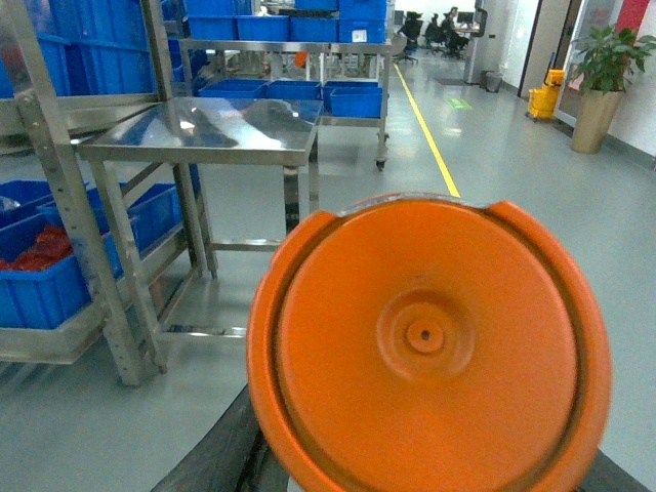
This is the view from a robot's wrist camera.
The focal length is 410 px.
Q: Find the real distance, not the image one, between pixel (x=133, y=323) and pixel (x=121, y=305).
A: Straight line: 0.449 m.
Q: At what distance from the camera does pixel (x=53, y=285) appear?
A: Close to 1.018 m.
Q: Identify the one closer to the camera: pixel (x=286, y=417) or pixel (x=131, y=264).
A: Pretty sure it's pixel (x=286, y=417).
